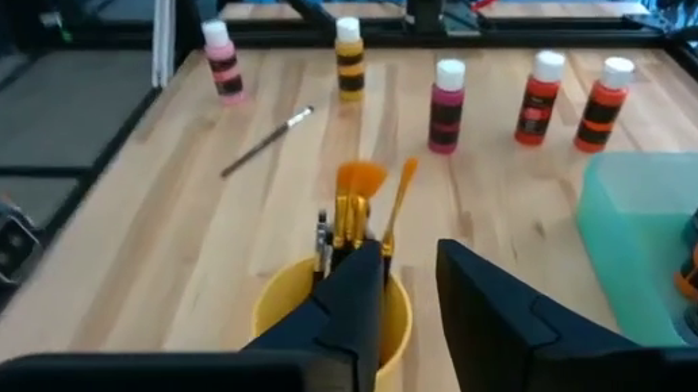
Between point (641, 119) and point (497, 379), the more distant from the lens is point (641, 119).
Point (679, 46) has a depth from the camera of 59.8 centimetres.
Measured from the camera, the closer of point (23, 114) and point (152, 269) is point (152, 269).
From the viewpoint of this photo, point (532, 15) is 71.2 centimetres away.
